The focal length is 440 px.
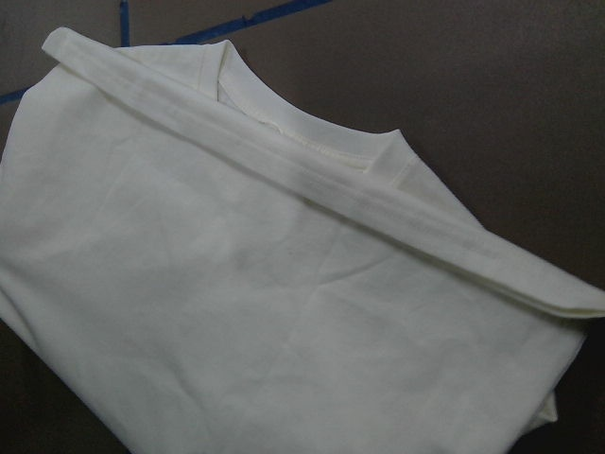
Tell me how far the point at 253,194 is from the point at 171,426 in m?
0.179

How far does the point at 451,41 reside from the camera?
29.4 centimetres

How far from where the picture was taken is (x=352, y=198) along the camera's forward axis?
0.294 meters

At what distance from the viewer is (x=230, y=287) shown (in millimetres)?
322

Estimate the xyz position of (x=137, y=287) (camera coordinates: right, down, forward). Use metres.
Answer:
(-0.137, 0.051, 0.360)

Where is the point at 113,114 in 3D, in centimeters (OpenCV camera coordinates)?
(-16.7, -9.8, 38.5)

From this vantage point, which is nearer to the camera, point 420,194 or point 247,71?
point 420,194

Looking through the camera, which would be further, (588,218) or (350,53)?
(350,53)

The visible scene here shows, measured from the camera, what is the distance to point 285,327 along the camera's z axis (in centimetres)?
29.7

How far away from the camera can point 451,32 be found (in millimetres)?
294

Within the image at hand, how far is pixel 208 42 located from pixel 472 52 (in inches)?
8.27

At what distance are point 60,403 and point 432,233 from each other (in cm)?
36.1

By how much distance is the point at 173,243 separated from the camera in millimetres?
353

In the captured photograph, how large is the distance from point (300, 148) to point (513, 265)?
157 millimetres

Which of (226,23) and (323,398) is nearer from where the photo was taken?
(323,398)

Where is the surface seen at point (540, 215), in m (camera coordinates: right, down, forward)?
(0.143, -0.006, 0.265)

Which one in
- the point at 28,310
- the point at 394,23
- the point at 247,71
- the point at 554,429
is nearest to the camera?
the point at 554,429

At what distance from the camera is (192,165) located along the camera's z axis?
1.172ft

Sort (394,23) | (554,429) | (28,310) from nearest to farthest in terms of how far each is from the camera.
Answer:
(554,429) < (394,23) < (28,310)

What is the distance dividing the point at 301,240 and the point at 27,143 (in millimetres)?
302

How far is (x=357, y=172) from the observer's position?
297 mm

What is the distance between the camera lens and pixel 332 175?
29.8 centimetres

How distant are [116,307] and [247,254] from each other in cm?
13.0
